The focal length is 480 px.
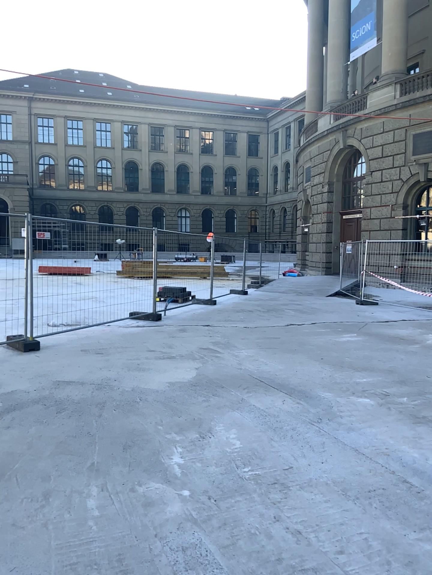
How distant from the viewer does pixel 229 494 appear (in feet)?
10.00

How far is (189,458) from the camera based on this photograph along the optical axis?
11.6 feet

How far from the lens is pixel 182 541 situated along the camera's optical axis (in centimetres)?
255

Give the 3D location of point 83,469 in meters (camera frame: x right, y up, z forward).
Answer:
(-0.91, -1.30, 3.31)

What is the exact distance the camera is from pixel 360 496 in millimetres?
3061

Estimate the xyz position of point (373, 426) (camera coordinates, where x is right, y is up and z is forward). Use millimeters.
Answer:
(1407, -1295, 4250)

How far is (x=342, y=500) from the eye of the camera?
3002mm

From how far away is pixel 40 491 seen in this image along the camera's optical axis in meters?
3.00

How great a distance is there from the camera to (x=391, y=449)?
379 centimetres

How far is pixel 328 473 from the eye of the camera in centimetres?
335

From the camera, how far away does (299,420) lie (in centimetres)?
437

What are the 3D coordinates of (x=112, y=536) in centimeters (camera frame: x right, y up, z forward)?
(-55, -138, 257)

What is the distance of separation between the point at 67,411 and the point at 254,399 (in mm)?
1823

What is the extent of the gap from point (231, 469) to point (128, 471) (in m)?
0.72
